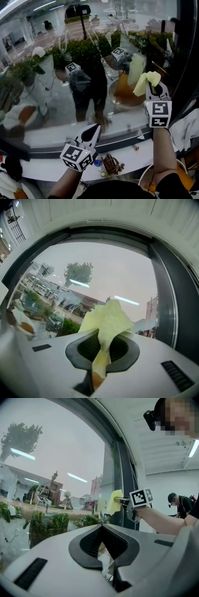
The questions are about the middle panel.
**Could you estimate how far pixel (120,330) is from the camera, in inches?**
~2.9 inches.

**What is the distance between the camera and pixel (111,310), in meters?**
~0.086 meters.

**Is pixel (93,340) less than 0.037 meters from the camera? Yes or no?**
No.

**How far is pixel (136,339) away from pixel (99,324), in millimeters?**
~63 millimeters.

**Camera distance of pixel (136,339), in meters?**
~0.058 meters.

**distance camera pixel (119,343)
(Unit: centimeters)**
~6.4 centimeters.

